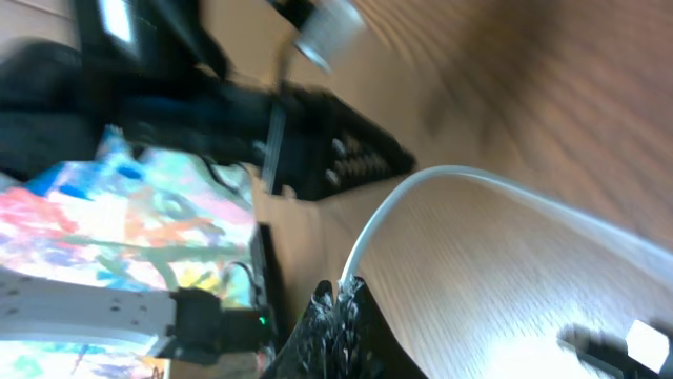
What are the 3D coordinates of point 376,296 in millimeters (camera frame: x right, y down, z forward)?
(44, 109, 342)

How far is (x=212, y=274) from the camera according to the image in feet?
4.209

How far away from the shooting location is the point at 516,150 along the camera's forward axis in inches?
9.37

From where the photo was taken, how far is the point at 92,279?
1.106 meters

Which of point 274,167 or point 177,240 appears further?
point 177,240

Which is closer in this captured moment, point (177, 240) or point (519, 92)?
point (519, 92)

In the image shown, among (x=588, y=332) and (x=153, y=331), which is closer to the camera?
(x=588, y=332)

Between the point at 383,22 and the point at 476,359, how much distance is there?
38.2 cm

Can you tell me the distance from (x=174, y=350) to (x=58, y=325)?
0.122 metres

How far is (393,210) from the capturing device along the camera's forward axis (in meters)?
0.343

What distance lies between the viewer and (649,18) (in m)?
0.185

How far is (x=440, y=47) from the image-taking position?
32.9 centimetres

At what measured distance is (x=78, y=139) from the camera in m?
0.200

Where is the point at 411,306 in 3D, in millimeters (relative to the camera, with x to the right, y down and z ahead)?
(68, 104, 298)

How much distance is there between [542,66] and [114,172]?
3.313ft

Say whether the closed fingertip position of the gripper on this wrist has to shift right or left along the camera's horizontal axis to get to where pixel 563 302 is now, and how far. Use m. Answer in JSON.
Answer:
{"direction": "right", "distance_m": 0.133}

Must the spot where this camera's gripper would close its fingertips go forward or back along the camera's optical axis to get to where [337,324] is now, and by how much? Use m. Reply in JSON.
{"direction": "back", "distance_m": 0.025}

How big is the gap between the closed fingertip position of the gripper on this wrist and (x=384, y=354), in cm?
3.9

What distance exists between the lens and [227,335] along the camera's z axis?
1.510 ft

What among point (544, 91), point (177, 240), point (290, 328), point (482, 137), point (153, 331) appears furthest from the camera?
point (177, 240)

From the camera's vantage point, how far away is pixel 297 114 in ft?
0.713

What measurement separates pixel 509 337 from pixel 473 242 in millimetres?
67

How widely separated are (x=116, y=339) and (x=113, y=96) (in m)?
0.293

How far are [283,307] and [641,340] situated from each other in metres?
0.446

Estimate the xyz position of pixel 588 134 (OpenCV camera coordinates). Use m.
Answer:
(0.151, -0.032, 0.200)

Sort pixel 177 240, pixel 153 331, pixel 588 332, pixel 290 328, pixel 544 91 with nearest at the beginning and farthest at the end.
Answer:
pixel 588 332
pixel 544 91
pixel 153 331
pixel 290 328
pixel 177 240

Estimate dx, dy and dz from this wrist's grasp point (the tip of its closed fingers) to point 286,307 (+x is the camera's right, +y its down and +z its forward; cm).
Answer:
(-7.2, 14.9, 42.8)
